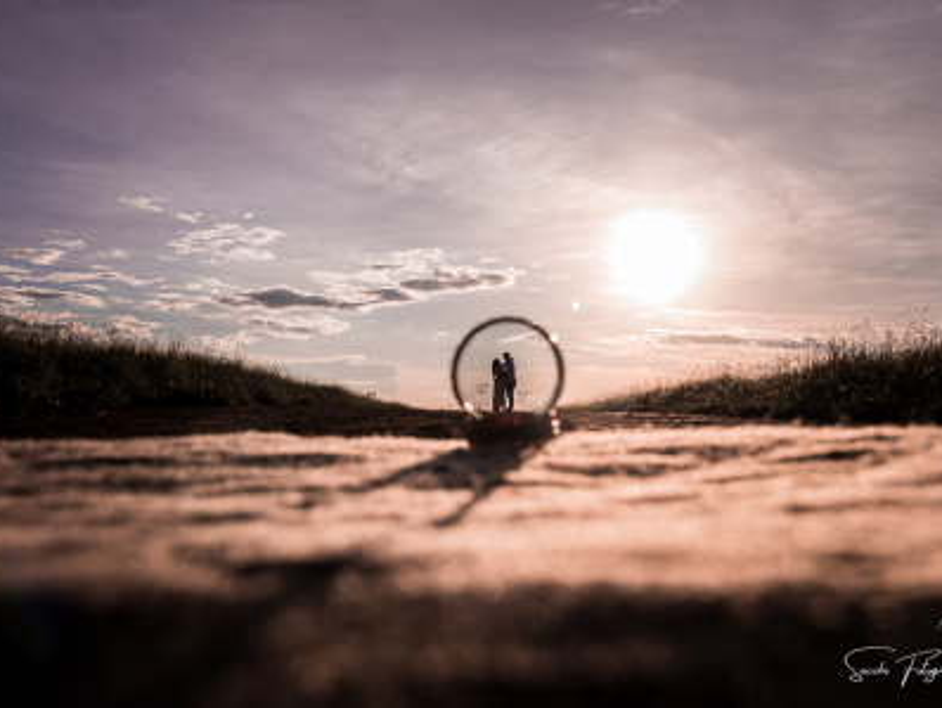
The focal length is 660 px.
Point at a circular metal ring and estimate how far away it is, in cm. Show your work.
Position in the image: (507, 320)
Edges: (453, 363), (562, 356)
Size in the image = sqrt((562 - 453)**2 + (363 - 356)**2) = 109 px
True size ~ 2.1 cm
Distance from the camera = focal length * true size / size in the image = 660 * 2.1 / 109 = 12.7 cm
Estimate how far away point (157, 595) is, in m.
0.04
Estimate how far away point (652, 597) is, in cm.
4.3
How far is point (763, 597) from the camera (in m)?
0.04
